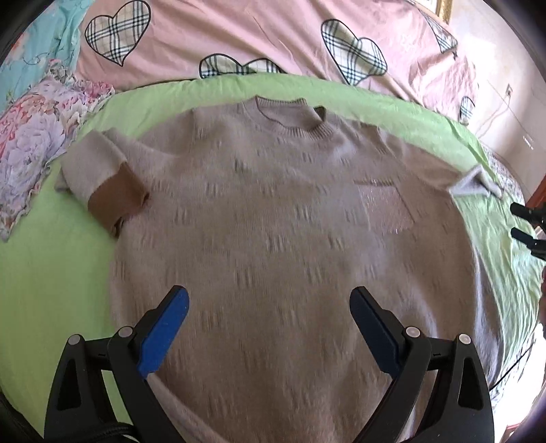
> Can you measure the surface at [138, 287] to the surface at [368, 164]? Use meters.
0.353 meters
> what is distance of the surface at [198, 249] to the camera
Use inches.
7.1 inches
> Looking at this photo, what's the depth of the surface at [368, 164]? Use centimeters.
30.6 centimeters
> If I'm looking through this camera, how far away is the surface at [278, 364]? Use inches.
5.3 inches
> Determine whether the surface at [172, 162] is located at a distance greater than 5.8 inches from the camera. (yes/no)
Yes
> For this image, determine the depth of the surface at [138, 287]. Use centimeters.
15.6 centimeters
